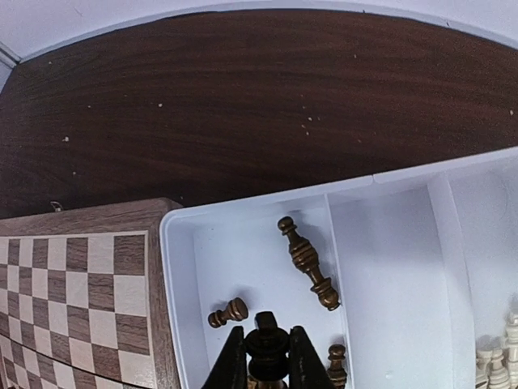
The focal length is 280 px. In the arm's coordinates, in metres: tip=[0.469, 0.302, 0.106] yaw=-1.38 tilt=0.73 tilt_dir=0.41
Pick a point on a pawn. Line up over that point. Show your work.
Pawn: pixel (236, 311)
Going straight down, the gripper lands at: (267, 339)
Offset right in the picture ≈ -0.036 m
Offset up in the picture ≈ 0.000 m
Picture right, in the arm's axes = (cos(yaw), sin(yaw)) = (cos(-1.38), sin(-1.38)) = (0.190, -0.982)
Picture up, in the arm's axes = (-sin(yaw), cos(yaw)) = (0.982, 0.190)
Move = offset right * picture right + offset up * picture up = -0.036 * (0.190, -0.982) + 0.000 * (0.982, 0.190) = (-0.007, 0.035) m
New position = tip + move = (0.469, 0.302) + (-0.007, 0.035) = (0.462, 0.337) m
Length of the move = sqrt((-0.007)^2 + 0.035^2) = 0.036 m
Lined up to begin with (within 0.02 m)? 0.036 >= 0.02, so no
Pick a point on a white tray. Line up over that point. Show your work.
White tray: pixel (416, 243)
Going straight down, the gripper lands at: (267, 339)
Offset right in the picture ≈ 0.089 m
Offset up in the picture ≈ 0.040 m
Picture right, in the arm's axes = (cos(yaw), sin(yaw)) = (cos(-1.38), sin(-1.38)) = (0.190, -0.982)
Picture up, in the arm's axes = (-sin(yaw), cos(yaw)) = (0.982, 0.190)
Move = offset right * picture right + offset up * picture up = 0.089 * (0.190, -0.982) + 0.040 * (0.982, 0.190) = (0.056, -0.080) m
New position = tip + move = (0.469, 0.302) + (0.056, -0.080) = (0.525, 0.222) m
Length of the move = sqrt(0.056^2 + (-0.080)^2) = 0.098 m
Lined up to begin with (within 0.02 m)? 0.098 >= 0.02, so no
